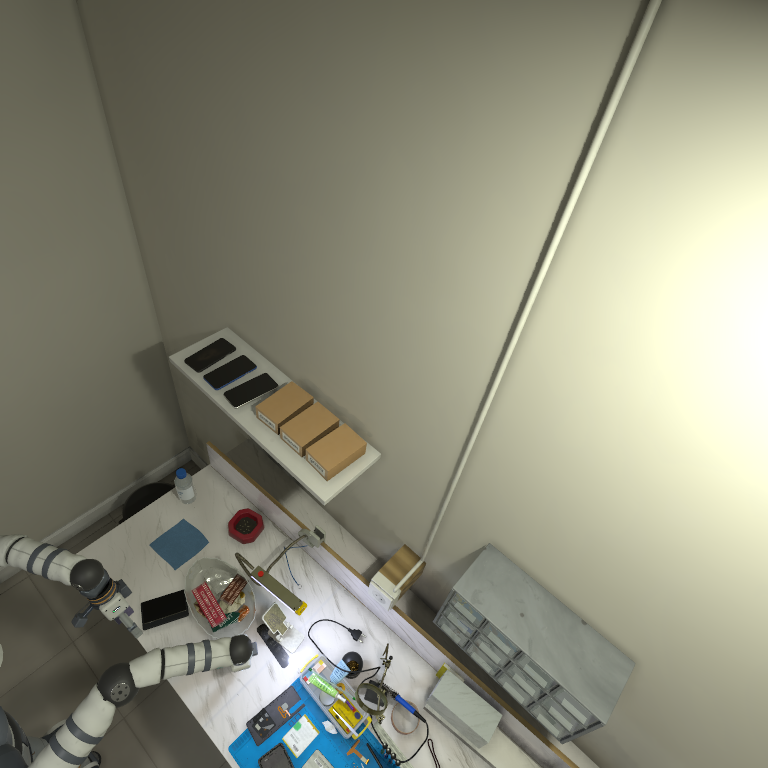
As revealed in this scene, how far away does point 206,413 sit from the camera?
7.636 ft

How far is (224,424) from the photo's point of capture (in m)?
2.234

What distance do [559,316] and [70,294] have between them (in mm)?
1702

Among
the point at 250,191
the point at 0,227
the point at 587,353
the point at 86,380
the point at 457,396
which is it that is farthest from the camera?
the point at 86,380

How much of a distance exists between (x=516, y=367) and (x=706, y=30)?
0.543 metres

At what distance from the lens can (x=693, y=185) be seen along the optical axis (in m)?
0.621

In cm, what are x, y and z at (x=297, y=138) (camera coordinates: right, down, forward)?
(-17.6, -50.1, 104.5)

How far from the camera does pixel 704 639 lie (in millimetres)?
971

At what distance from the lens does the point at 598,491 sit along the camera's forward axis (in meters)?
0.967

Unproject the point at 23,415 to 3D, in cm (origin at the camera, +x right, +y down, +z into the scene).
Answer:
(-135.8, 11.9, 193.0)

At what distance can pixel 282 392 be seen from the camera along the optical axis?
4.853 feet

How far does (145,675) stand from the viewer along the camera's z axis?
3.809 feet

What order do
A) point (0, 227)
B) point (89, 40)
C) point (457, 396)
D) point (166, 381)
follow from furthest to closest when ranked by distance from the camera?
point (166, 381) → point (0, 227) → point (89, 40) → point (457, 396)

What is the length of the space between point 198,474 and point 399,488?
90.1 cm

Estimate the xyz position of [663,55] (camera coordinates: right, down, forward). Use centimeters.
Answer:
(31.6, -37.1, 57.9)

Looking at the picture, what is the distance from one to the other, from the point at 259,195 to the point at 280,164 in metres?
0.134

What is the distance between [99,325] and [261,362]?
0.793 metres

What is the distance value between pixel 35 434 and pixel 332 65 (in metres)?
1.864

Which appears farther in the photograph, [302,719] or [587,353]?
[302,719]

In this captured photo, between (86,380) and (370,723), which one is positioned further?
(86,380)

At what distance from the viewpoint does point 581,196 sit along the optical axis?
71.8cm

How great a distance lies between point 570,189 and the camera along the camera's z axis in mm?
723
